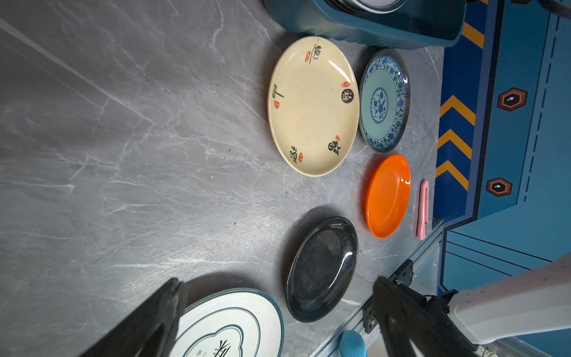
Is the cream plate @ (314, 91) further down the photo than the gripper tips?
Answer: no
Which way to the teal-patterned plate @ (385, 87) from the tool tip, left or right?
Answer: right
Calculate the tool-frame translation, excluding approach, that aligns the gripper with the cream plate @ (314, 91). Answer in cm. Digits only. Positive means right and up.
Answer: [4.9, 6.3]
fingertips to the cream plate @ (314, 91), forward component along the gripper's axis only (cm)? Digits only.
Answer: 21.2
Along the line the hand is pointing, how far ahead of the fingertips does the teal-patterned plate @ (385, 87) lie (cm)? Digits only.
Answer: 30.7
